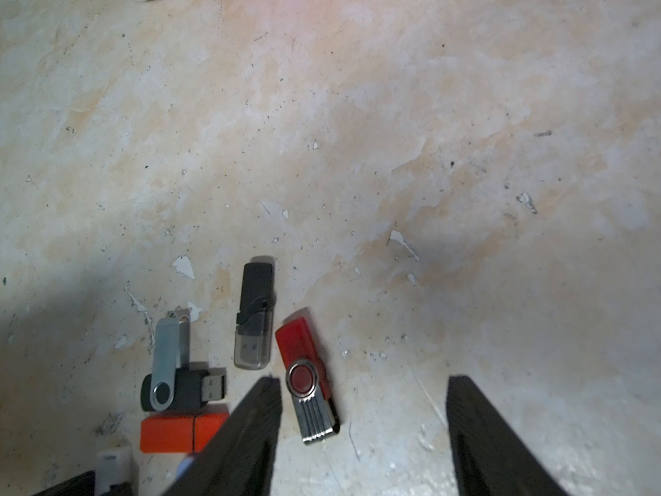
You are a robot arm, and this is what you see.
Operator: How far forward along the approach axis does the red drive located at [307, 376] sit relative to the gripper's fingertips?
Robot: 4.8 centimeters from the fingertips.
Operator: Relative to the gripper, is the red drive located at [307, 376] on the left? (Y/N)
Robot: Y
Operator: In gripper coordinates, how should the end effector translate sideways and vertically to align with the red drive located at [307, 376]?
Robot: Move the gripper 2.6 centimeters to the left and 5.2 centimeters down.
